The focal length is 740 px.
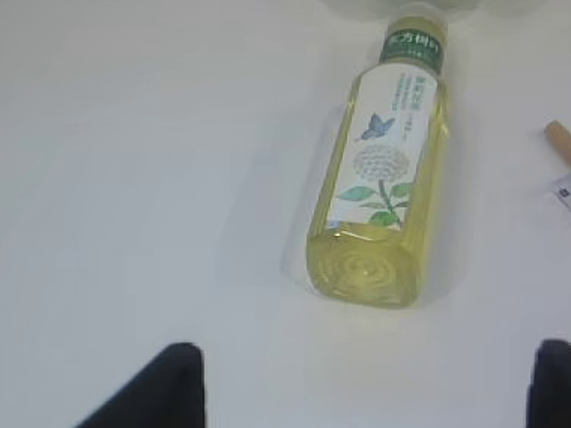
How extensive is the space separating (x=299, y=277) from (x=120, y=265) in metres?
0.101

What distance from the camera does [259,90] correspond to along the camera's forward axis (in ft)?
1.654

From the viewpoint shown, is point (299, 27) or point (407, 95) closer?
point (407, 95)

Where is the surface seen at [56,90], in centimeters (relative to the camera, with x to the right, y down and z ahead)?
(-15.4, -8.4, 51.7)

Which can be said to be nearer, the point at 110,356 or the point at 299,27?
the point at 110,356

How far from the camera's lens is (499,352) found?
37.5cm

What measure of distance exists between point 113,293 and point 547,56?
331mm

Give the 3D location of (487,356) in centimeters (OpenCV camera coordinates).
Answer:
(10.4, 7.3, 37.4)

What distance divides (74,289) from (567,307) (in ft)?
0.879

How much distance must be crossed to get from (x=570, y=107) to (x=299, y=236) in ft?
0.670

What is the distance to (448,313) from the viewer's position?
39.1 cm

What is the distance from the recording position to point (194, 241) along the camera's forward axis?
43.3 centimetres

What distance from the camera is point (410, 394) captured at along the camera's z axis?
1.202 feet

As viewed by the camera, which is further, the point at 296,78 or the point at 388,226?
the point at 296,78

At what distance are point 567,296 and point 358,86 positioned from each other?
16.5 centimetres

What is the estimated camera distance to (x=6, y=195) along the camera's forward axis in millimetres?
464

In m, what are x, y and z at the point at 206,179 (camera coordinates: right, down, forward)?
(-0.048, -0.021, 0.460)

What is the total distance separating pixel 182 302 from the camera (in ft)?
1.341

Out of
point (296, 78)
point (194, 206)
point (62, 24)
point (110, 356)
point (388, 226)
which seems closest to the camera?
point (388, 226)

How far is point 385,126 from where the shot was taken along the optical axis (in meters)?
0.391

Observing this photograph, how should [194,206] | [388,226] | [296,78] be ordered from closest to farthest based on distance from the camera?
[388,226]
[194,206]
[296,78]

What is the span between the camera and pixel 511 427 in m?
0.352

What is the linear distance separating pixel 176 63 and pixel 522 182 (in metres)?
0.251
